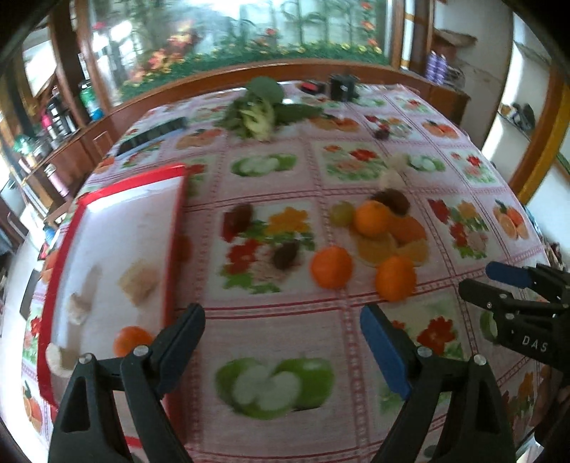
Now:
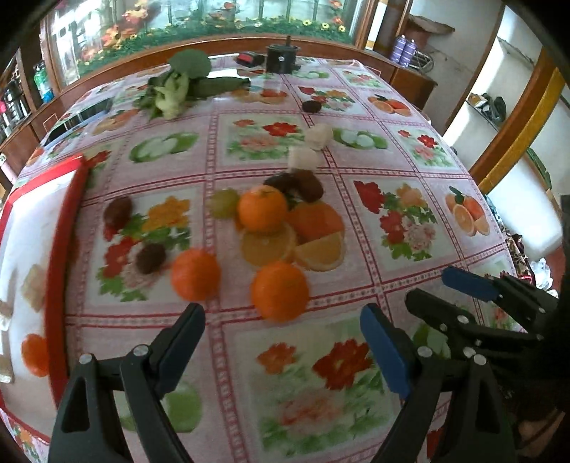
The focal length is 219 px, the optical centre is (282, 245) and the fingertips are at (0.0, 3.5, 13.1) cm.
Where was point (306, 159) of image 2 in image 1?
[395, 181]
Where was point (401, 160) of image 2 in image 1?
[457, 179]
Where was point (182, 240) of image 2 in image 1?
[307, 243]
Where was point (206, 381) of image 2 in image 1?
[338, 356]
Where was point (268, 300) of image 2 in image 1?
[391, 286]
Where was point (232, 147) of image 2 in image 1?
[330, 169]
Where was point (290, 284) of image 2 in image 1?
[406, 273]
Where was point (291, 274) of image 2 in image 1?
[405, 265]
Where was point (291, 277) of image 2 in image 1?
[405, 266]
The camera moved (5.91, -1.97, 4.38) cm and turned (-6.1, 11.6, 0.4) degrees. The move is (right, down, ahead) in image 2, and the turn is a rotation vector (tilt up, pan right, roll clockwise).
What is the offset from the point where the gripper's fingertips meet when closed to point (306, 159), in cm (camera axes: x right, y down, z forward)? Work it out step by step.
Same point in image 1: (395, 181)
Lens distortion: too large to triangulate
Depth: about 18.1 cm
Right of the camera: about 2.2 cm
Down from the camera: about -7.6 cm
Offset = (right, down, depth) - fingertips = (2.2, -7.6, 18.1) - (0.0, 3.5, 13.1) = (2.2, -11.1, 5.0) cm
Between the fingers? no
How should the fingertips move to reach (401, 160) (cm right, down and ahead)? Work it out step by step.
Same point in image 1: (457, 179)
Lens distortion: too large to triangulate
Depth: about 23.7 cm
Right of the camera: about 15.4 cm
Down from the camera: about -11.0 cm
Offset = (right, down, depth) - fingertips = (15.4, -11.0, 23.7) - (0.0, 3.5, 13.1) = (15.4, -14.5, 10.6) cm
Between the fingers? no
